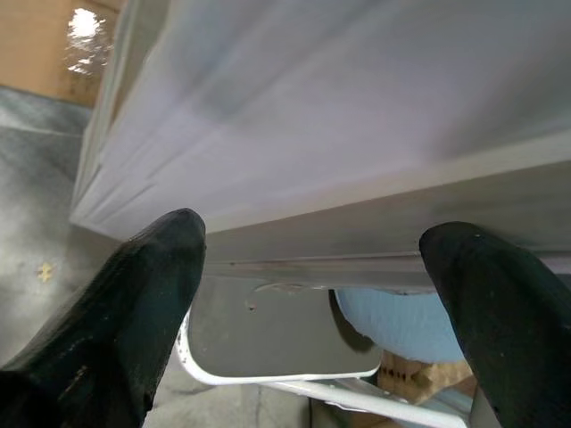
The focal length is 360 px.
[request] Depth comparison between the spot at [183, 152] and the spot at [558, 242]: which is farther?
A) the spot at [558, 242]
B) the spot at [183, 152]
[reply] B
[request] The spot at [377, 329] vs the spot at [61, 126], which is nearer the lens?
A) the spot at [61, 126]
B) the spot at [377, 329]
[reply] B
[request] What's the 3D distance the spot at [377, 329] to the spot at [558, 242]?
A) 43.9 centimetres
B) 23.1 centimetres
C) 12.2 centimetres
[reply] A
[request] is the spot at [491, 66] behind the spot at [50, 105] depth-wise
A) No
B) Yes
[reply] A
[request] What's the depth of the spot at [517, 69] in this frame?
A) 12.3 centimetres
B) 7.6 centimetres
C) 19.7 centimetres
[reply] B
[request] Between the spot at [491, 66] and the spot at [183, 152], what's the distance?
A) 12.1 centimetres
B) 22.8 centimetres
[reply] A
